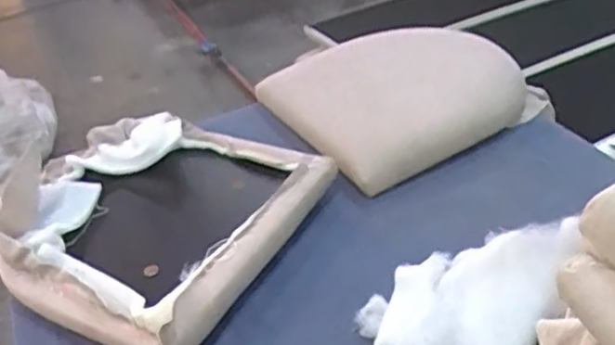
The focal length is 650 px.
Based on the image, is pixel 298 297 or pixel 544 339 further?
pixel 298 297

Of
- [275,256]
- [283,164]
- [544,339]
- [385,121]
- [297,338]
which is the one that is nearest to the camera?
[544,339]

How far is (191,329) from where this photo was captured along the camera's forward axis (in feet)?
2.79

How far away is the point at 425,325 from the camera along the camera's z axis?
78.9 centimetres

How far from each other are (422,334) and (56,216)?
0.61m

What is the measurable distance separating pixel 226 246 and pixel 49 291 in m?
0.26

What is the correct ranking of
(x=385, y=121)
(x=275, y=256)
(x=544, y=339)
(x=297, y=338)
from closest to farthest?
(x=544, y=339) < (x=297, y=338) < (x=275, y=256) < (x=385, y=121)

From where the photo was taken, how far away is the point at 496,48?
4.255 ft

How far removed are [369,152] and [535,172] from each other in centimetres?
29.8

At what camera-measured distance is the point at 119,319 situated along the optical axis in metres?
0.85

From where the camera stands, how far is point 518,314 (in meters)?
0.76

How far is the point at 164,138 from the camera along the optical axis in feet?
3.65

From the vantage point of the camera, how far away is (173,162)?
1112 mm

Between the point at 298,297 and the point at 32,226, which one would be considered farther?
the point at 32,226

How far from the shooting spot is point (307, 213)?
104.3cm

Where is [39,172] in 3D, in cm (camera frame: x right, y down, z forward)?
(-47.9, 0.1, 115.8)

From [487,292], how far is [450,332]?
0.218ft

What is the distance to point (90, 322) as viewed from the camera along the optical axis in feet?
2.92

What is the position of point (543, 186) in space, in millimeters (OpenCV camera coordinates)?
(419, 26, 1147)

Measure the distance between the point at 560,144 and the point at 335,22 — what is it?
1.25m

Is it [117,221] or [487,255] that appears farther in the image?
[117,221]

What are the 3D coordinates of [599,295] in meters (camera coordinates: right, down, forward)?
(0.240, 0.101, 0.532)

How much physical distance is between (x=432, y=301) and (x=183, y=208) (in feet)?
1.52
